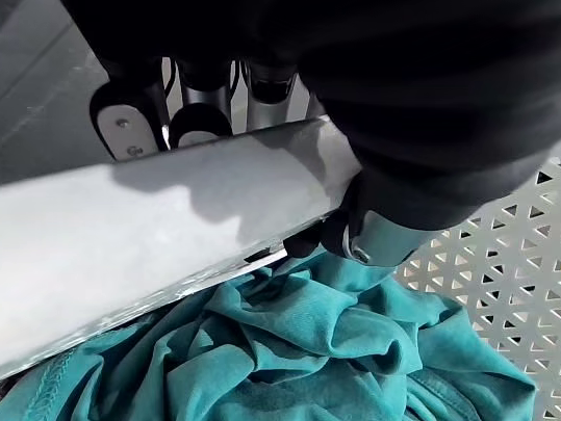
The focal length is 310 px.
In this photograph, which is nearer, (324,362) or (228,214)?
(228,214)

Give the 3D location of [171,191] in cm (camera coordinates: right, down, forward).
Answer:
(-2.3, -0.4, 6.6)

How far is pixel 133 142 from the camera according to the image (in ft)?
0.297

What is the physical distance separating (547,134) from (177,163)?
2.76 inches

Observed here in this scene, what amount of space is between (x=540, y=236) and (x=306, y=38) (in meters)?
0.172

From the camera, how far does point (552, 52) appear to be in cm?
4.3

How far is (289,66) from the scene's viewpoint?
86 millimetres

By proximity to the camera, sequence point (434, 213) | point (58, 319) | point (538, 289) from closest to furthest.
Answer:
point (58, 319), point (434, 213), point (538, 289)

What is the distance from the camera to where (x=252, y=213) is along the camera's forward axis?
7.2 cm

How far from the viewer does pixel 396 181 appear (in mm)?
70

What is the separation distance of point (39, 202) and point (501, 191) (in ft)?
0.298

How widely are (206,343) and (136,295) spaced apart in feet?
0.180

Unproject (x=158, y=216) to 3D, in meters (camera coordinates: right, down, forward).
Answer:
(-0.025, 0.001, 0.065)

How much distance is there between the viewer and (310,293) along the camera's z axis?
0.391ft

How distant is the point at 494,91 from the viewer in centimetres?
4.8

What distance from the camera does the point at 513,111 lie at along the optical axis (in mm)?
50

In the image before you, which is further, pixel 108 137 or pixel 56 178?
pixel 108 137

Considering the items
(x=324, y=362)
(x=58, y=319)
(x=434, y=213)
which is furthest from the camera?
(x=324, y=362)

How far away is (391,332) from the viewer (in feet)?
0.436

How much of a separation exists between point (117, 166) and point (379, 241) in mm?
67

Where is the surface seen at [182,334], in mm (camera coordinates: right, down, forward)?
(-35, 45, 113)

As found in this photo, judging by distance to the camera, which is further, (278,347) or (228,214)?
(278,347)
